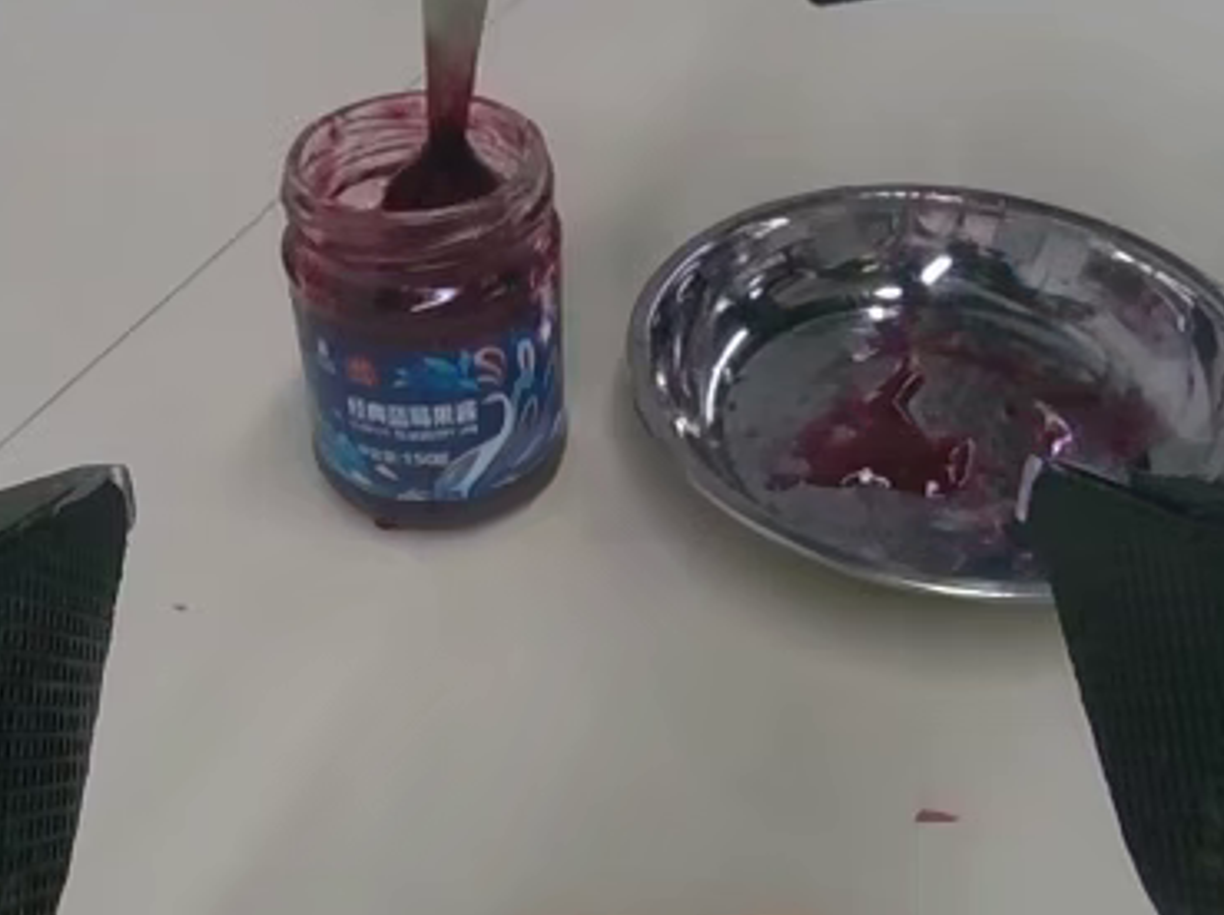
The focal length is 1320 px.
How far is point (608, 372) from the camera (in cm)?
31.7
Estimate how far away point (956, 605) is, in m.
0.254
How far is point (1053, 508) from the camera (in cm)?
9.8
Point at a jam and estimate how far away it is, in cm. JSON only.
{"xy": [422, 237], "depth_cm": 23.4}
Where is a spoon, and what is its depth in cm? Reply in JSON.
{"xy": [449, 87], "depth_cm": 24.5}
